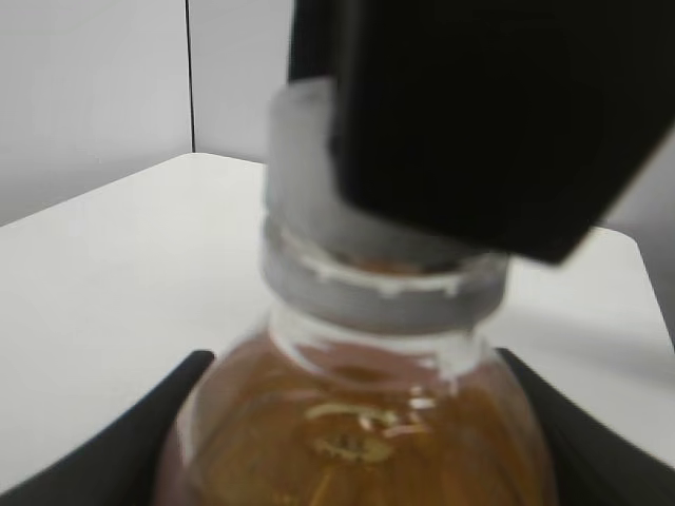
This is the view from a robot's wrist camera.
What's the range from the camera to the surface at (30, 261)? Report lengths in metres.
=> 0.404 metres
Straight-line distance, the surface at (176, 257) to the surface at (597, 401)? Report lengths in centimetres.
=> 31.8 centimetres
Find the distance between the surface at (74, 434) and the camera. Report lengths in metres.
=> 0.255 metres
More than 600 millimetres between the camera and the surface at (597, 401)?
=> No
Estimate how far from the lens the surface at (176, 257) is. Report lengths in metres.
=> 0.427 metres
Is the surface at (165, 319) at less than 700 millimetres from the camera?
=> Yes
